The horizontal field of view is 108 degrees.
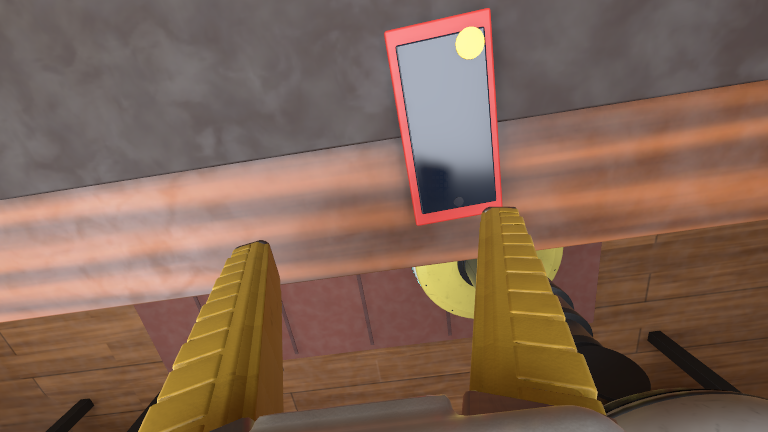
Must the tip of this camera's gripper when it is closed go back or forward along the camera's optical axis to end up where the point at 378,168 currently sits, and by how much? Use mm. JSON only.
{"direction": "forward", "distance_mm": 77}

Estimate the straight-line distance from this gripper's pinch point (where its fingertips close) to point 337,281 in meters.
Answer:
1.05

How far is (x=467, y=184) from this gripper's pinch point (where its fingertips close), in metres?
0.10

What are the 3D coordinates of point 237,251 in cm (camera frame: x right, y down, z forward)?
(-7.9, 1.9, 15.1)

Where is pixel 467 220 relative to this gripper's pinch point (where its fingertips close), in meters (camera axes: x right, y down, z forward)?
(0.082, -0.013, 0.093)

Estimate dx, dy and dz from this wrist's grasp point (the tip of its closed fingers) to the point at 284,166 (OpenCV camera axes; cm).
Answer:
(-8.2, -6.0, 7.6)

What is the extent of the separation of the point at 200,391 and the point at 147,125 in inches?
9.56

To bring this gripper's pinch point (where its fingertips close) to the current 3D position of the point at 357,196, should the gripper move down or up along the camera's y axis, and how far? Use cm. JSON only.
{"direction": "up", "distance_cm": 3.5}

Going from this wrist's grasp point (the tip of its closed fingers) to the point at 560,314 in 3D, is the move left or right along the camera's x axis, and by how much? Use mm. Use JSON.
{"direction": "right", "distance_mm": 50}

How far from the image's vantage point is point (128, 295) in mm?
286

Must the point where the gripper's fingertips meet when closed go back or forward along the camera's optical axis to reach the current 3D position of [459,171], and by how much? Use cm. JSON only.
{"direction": "forward", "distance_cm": 5.8}

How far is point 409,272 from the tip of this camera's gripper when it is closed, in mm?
1014

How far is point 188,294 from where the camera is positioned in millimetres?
286

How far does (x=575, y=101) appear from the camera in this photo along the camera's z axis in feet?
0.72

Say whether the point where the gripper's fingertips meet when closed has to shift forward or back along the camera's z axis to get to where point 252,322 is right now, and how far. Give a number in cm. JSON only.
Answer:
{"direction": "back", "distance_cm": 7.5}

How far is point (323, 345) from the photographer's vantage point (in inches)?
50.12

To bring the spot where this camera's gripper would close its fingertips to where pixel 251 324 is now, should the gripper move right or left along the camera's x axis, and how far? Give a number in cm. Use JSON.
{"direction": "left", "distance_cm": 3.9}

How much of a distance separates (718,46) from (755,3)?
0.03m

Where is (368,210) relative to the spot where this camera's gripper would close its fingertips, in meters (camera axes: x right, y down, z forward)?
(-0.010, -0.022, 0.089)

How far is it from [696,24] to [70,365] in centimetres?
220.0
